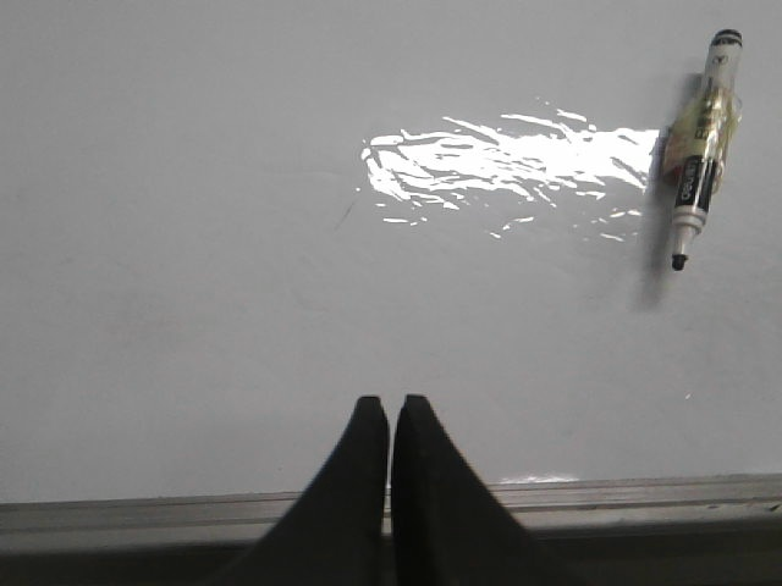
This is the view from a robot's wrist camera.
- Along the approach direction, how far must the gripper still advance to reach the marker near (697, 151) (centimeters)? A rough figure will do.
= 19
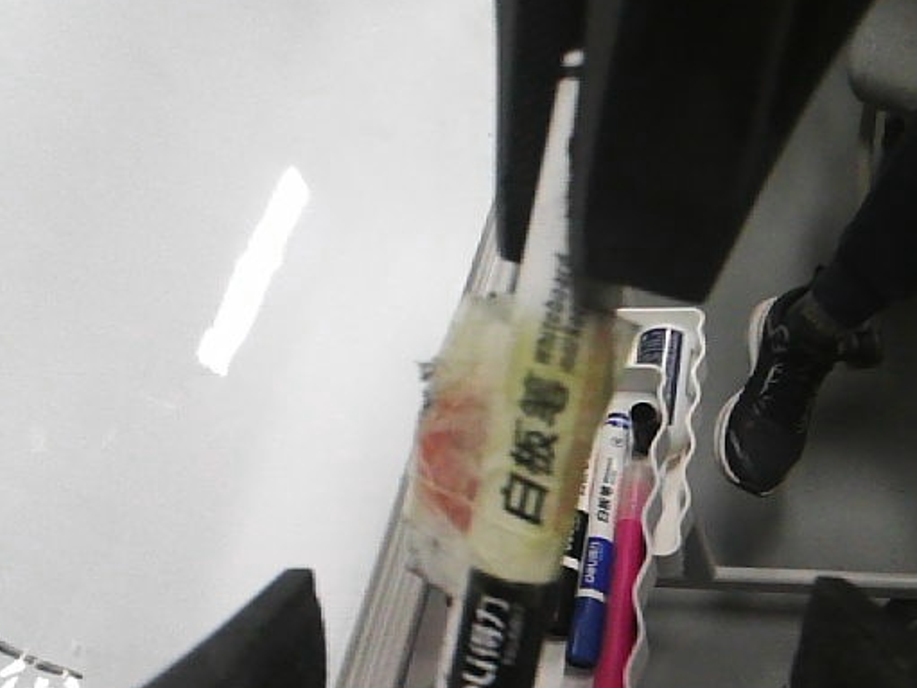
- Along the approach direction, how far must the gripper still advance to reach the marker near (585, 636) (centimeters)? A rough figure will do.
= 26
